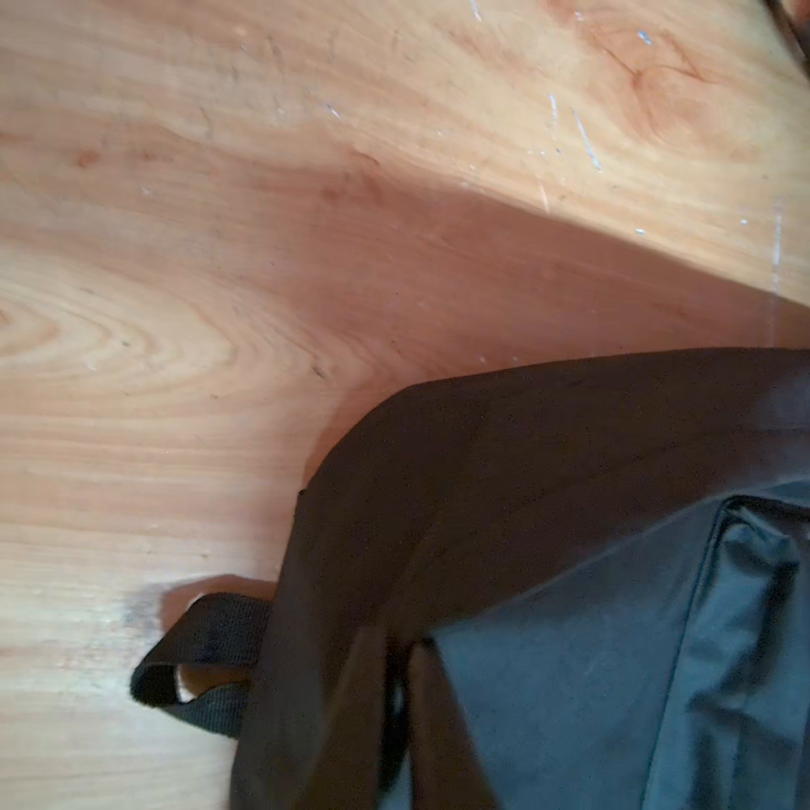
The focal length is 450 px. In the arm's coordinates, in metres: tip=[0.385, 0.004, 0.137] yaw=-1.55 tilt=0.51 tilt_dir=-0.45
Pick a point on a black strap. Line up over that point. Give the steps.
Black strap: at (217, 634)
Where the gripper would land: (385, 654)
Gap right in the picture ~ -0.045 m
Gap up in the picture ~ -0.047 m (measured parallel to the ground, though from here the point appears above the landing spot)
Picture right, in the arm's axes = (cos(yaw), sin(yaw)) = (cos(-1.55), sin(-1.55)) = (0.021, -1.000)
Picture up, in the arm's axes = (-sin(yaw), cos(yaw)) = (1.000, 0.021)
Move = gap right * picture right + gap up * picture up = -0.045 * (0.021, -1.000) + (-0.047) * (1.000, 0.021) = (-0.048, 0.044) m
Target = tip + move = (0.385, 0.004) + (-0.048, 0.044) = (0.337, 0.048) m
Length of the move = sqrt((-0.048)**2 + 0.044**2) = 0.065 m
Lined up before the move (within 0.02 m)? 0.065 >= 0.02, so no
